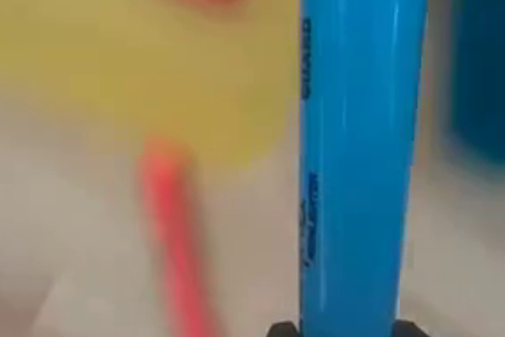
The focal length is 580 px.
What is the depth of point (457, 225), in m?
0.27
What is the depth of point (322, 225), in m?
0.09
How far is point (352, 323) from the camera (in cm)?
9.1
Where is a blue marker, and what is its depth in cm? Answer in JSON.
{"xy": [361, 195], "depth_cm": 8.5}
